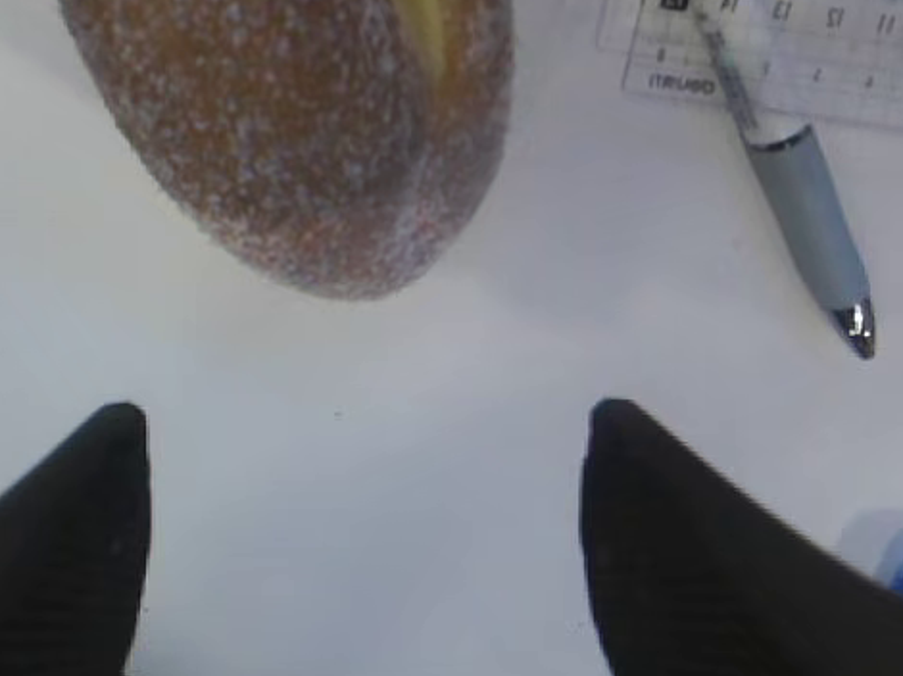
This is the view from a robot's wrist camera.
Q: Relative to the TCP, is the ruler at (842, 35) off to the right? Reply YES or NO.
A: YES.
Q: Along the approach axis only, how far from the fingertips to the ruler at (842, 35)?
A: It's 7.8 centimeters.
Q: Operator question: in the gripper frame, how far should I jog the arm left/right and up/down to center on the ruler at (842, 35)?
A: Move 8.9 centimeters to the right and 4.1 centimeters up.
